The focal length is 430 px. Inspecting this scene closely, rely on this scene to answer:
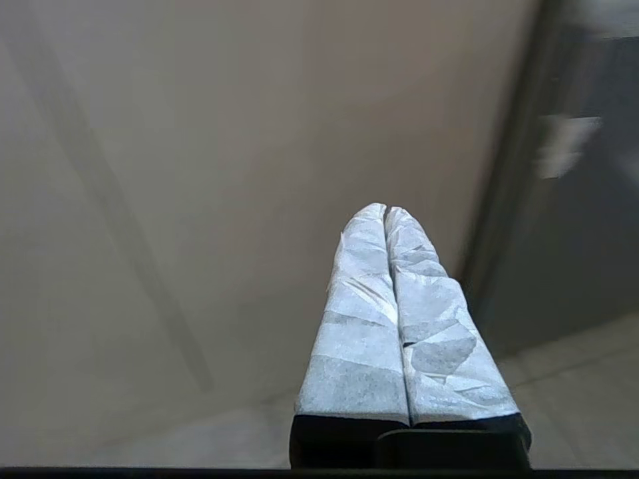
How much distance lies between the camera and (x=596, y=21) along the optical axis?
0.484 m

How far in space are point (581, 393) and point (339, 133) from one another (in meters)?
0.866

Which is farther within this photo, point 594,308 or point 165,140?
point 594,308

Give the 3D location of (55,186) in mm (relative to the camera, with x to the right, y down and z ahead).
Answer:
(-295, -59, 504)

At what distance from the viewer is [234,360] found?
34.00 inches

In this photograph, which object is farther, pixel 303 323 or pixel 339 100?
pixel 303 323

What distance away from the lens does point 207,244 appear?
62.6cm

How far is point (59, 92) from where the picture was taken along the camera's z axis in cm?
43.4

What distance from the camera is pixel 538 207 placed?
0.636m

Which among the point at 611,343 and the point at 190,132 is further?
the point at 611,343

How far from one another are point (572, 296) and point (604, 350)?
0.280m

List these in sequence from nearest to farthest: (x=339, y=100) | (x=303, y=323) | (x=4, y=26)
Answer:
(x=4, y=26)
(x=339, y=100)
(x=303, y=323)

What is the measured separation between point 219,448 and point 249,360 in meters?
0.226

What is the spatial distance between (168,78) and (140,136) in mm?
76

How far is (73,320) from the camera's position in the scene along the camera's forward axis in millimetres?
664

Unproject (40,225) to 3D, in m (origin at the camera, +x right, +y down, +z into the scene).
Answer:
(-0.330, -0.016, 0.535)

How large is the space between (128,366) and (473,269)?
665 millimetres

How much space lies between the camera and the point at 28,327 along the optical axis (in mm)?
650

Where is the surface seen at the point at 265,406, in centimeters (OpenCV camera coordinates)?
(-12.2, 38.2, 99.7)

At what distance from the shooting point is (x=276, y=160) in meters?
0.554

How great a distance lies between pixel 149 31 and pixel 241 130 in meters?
0.136

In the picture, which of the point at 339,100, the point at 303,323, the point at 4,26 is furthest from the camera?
the point at 303,323

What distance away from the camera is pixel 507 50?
0.525 metres
